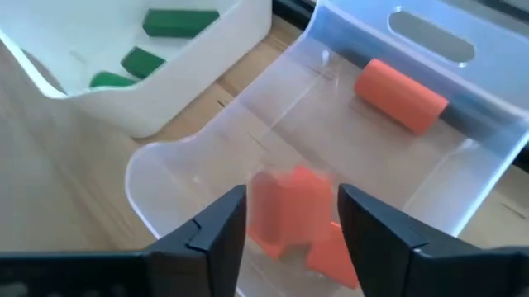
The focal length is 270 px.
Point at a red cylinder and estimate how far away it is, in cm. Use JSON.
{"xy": [400, 94], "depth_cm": 19.4}
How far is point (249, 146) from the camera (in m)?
0.22
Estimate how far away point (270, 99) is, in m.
0.24
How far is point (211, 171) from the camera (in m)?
0.22
